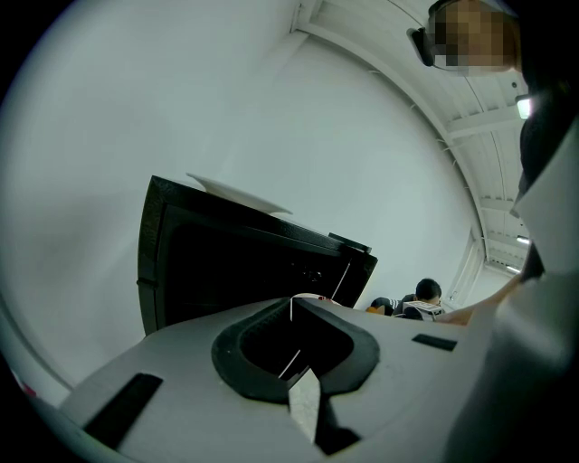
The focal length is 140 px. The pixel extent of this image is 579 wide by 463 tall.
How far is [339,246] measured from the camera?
0.914ft

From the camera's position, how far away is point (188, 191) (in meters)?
0.106

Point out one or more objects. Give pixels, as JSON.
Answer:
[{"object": "fridge", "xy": [235, 272]}]
